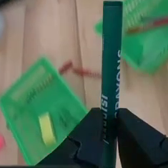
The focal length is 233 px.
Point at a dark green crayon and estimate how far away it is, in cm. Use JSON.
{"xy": [111, 68], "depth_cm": 9.5}
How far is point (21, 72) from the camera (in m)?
0.482
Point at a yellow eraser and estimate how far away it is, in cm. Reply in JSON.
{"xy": [46, 126], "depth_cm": 39.0}
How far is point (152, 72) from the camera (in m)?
0.359
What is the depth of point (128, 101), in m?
0.357
